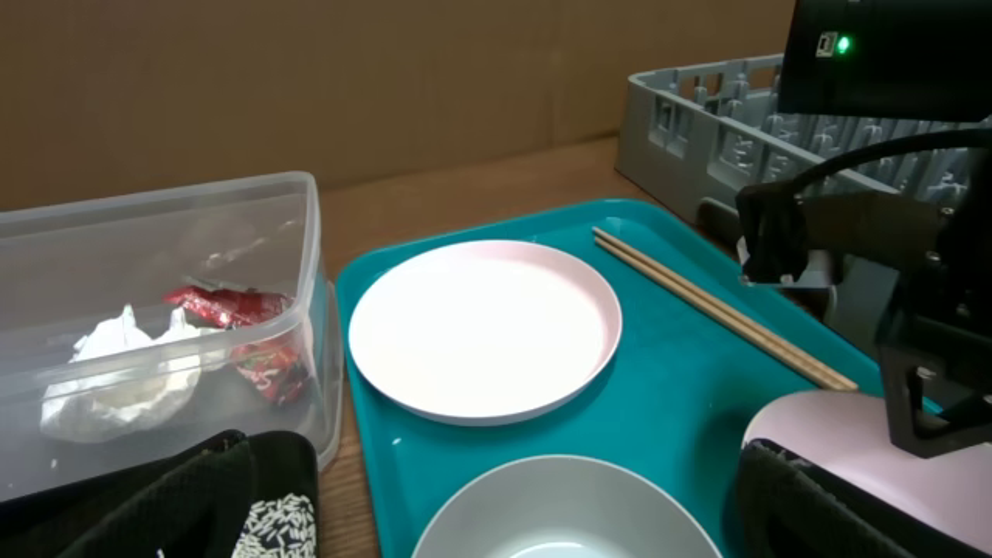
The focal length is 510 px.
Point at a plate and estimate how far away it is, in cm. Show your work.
Location: (484, 335)
Opposite edges: (349, 333), (620, 333)
Size in pixels = 620 − 349 = 271 px
Real size ≈ 18.2 cm
Distance = focal length × real size / size in pixels = 510 × 18.2 / 271 = 34.3 cm
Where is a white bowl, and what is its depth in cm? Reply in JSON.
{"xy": [555, 506], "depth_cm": 23.0}
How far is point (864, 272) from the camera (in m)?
0.33
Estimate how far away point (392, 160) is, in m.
0.60
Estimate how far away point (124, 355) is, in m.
0.21
